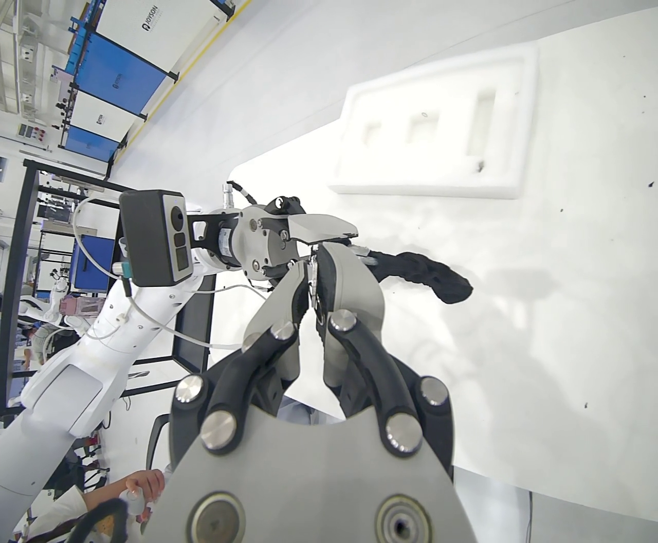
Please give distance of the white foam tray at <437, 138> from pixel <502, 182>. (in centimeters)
Close to 12.2 cm.
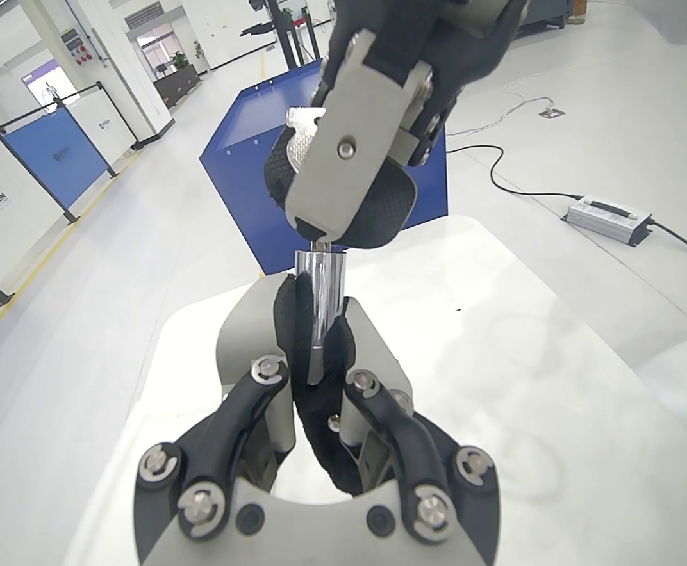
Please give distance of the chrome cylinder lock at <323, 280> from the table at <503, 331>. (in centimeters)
Close to 33.1 cm.
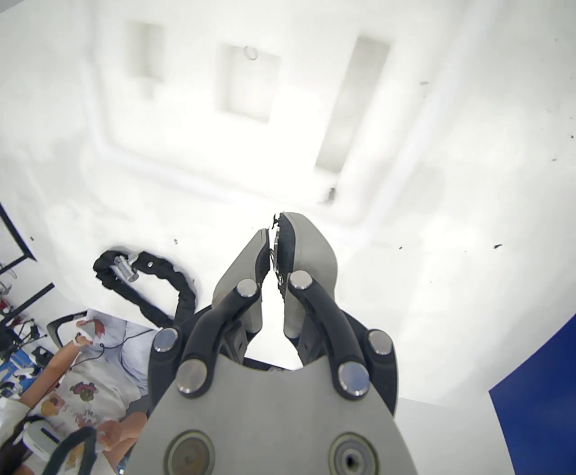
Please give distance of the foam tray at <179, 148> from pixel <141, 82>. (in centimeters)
Close to 6.3 cm.
